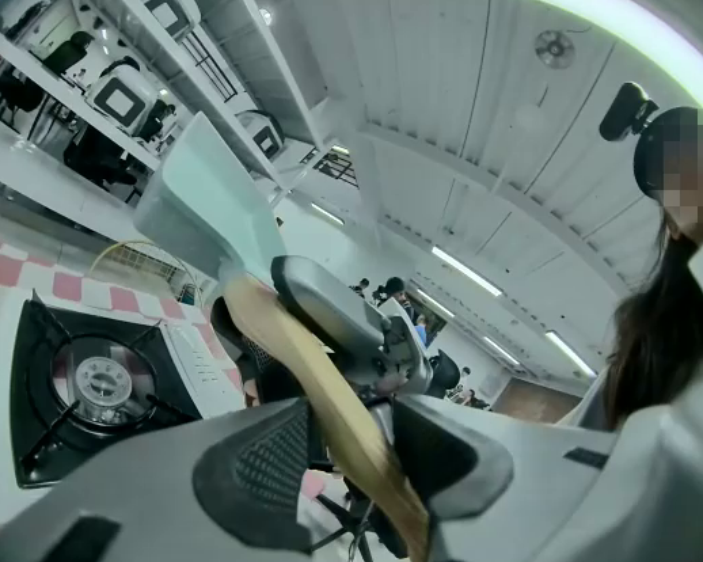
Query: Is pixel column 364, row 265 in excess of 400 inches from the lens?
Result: No.
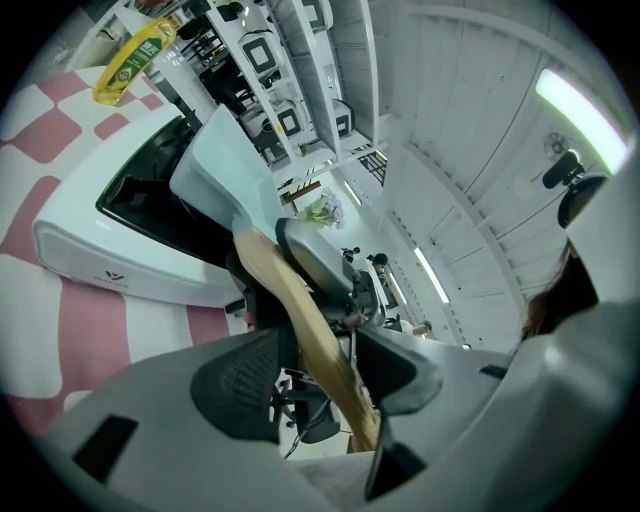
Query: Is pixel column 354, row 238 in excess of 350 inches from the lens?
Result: No.
